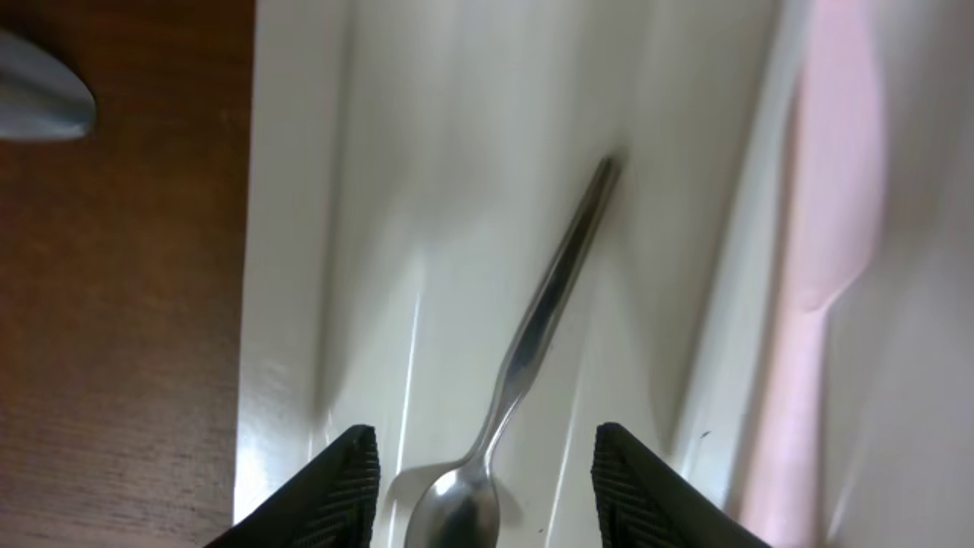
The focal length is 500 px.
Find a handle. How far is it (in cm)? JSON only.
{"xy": [539, 324], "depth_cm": 13.8}
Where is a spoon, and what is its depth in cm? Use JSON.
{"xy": [454, 519], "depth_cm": 15.2}
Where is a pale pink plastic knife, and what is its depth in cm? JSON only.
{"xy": [833, 192], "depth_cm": 12.5}
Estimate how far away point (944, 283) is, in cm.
12.3
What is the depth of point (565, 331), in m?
0.138
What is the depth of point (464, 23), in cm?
12.3
